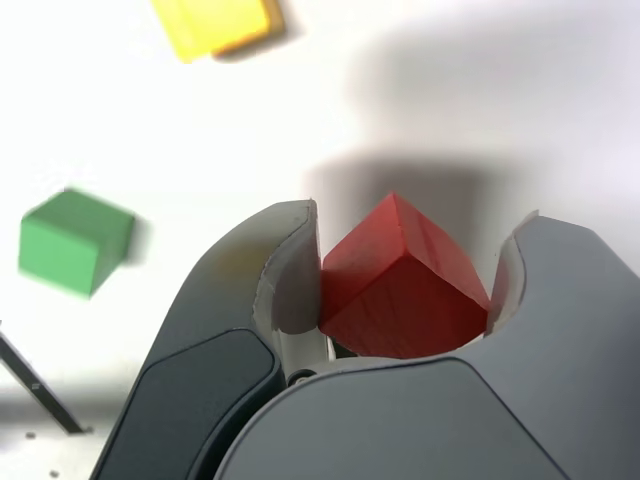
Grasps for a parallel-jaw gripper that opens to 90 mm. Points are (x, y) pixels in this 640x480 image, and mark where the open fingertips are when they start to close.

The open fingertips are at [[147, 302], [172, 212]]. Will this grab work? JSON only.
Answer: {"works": false, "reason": "misses"}

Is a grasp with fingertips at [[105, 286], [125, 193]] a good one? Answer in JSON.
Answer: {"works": true}

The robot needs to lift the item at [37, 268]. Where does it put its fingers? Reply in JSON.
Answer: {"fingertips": [[41, 187], [111, 279]]}

